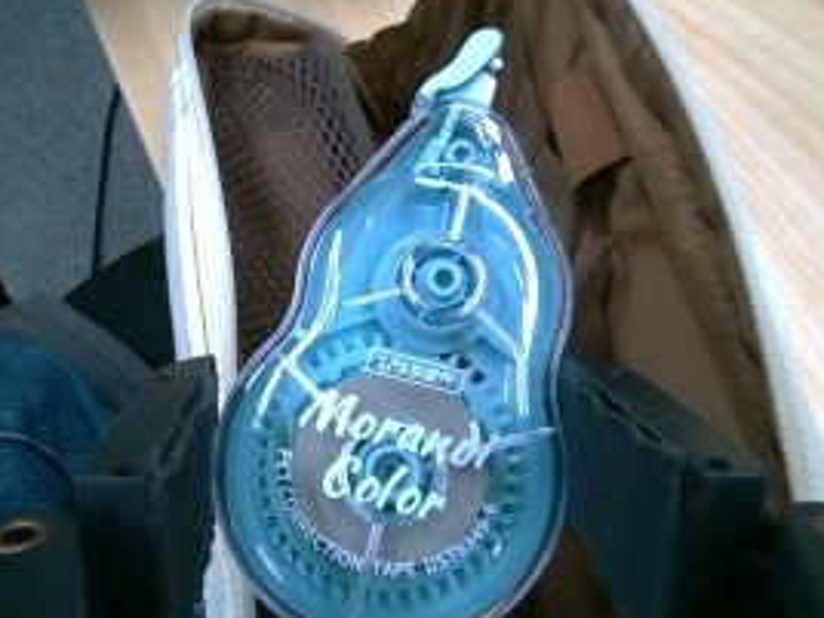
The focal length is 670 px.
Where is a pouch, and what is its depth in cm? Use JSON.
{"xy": [290, 99], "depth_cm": 19.1}
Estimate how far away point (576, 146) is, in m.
0.15
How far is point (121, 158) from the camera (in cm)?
107.9
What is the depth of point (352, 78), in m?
0.21
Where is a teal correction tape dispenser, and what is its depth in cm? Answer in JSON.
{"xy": [388, 444], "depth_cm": 9.5}
